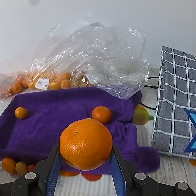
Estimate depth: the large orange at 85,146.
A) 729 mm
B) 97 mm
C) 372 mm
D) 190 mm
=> B) 97 mm
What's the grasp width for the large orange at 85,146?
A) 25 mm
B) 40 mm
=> B) 40 mm
